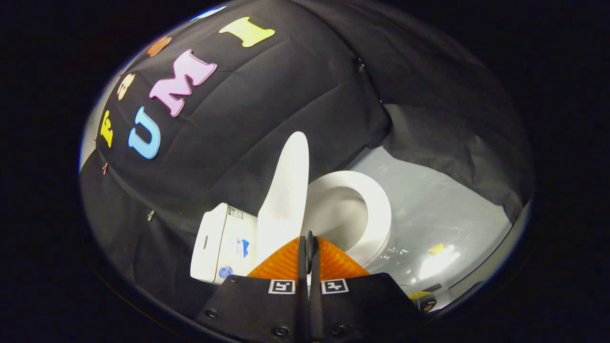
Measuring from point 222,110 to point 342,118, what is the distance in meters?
0.579

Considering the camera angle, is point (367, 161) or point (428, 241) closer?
point (428, 241)

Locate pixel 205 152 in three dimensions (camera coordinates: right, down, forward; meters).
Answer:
(-0.533, -0.153, 0.670)

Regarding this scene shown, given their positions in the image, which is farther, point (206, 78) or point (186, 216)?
point (186, 216)

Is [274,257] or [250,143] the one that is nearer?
[274,257]

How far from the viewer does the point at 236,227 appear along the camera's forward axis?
48.5 cm

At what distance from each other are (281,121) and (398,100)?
1.994 ft

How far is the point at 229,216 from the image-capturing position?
1.649 feet

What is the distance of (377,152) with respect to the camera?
934mm

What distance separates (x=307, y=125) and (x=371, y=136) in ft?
1.332

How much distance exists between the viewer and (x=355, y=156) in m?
1.032

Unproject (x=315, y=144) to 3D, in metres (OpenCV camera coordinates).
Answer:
(0.031, -0.196, 0.781)

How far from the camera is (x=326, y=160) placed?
0.861 meters

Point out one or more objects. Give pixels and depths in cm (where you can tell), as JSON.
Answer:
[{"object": "glossy pale floor", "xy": [429, 214], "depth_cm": 52.5}, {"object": "open bowl", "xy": [340, 212]}, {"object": "tank", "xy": [221, 243], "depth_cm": 39.8}, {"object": "seat ring", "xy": [376, 209]}]

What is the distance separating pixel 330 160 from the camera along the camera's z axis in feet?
2.844

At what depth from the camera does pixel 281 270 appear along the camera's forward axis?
0.085 meters

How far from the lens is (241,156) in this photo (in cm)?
73.7

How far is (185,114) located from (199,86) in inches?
6.69
